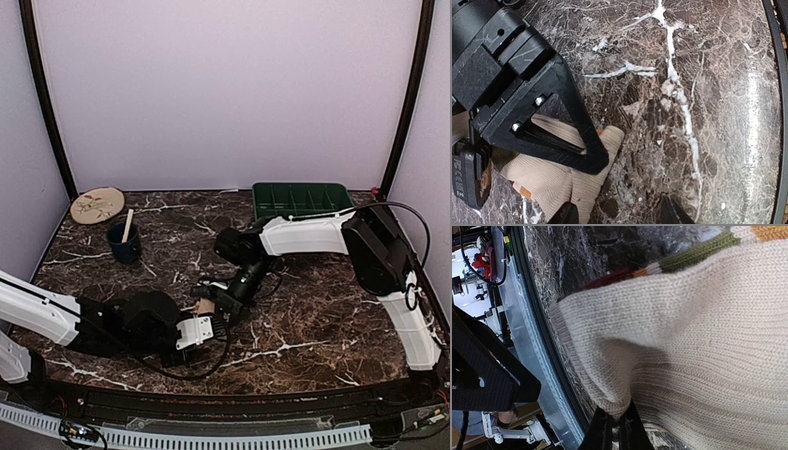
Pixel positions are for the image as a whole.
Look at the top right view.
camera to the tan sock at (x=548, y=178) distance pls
0.169 meters
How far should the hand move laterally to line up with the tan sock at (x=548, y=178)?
Left: 0.062 meters
